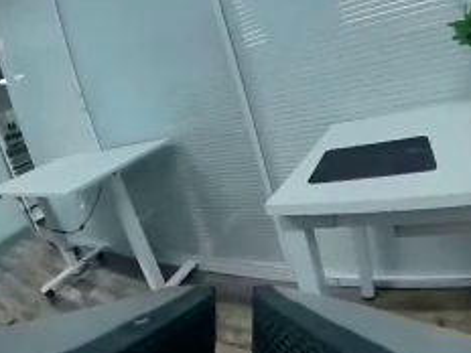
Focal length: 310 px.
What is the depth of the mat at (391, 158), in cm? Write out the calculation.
Actual size ≈ 26.8 cm
Edge pixels: (315, 169), (434, 152)
Size in pixels = √((434 - 315)² + (169 - 152)²) = 120 px
Distance = focal length · actual size / size in pixels = 310 · 26.8 / 120 = 69.2 cm
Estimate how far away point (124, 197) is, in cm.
138.3
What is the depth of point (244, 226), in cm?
149.6
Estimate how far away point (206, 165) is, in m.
1.49
